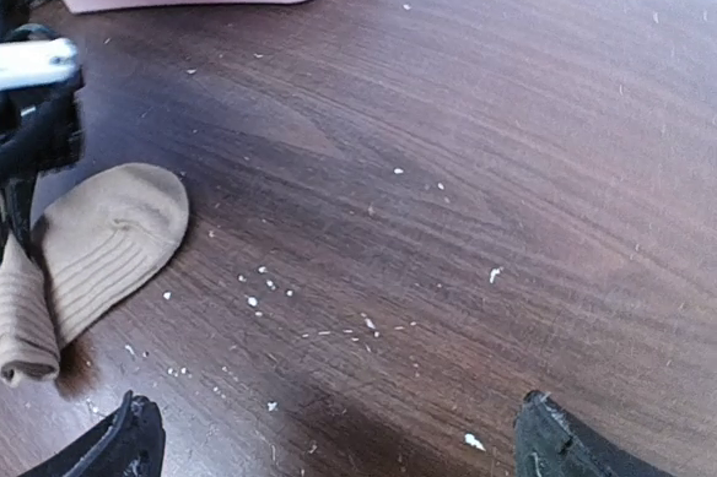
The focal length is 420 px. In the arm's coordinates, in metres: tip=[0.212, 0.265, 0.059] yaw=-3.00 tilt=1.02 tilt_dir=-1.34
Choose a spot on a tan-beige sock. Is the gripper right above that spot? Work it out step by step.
Tan-beige sock: pixel (104, 238)
Spot straight below the gripper: (359, 433)
Gap right in the picture ≈ -0.125 m
Gap up in the picture ≈ 0.087 m
Picture right, in the arm's axes = (cos(yaw), sin(yaw)) = (cos(-3.00), sin(-3.00)) = (-0.990, -0.141)
Picture up, in the arm's axes = (-sin(yaw), cos(yaw)) = (0.141, -0.990)
Move = gap right × picture right + gap up × picture up = -0.125 × (-0.990, -0.141) + 0.087 × (0.141, -0.990) = (0.136, -0.069) m
New position = tip + move = (0.212, 0.265) + (0.136, -0.069) = (0.348, 0.196) m
Distance to move = √(0.136² + (-0.069)²) = 0.153 m
Lined up (within 0.02 m)? 0.153 ≥ 0.02, so no
